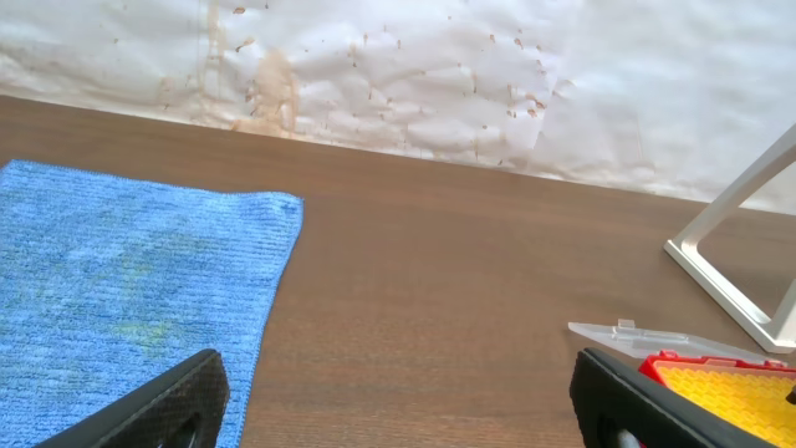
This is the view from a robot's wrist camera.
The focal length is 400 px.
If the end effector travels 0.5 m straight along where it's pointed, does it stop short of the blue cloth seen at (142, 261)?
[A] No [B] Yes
A
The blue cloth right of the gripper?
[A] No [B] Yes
A
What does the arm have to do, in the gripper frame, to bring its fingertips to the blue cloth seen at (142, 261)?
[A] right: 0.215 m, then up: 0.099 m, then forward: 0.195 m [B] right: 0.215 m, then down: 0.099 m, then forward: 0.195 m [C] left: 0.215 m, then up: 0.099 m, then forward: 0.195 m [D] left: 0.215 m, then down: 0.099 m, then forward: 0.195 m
D
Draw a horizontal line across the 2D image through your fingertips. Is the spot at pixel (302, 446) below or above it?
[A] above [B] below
B
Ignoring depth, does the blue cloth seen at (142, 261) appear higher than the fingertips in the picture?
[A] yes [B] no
A
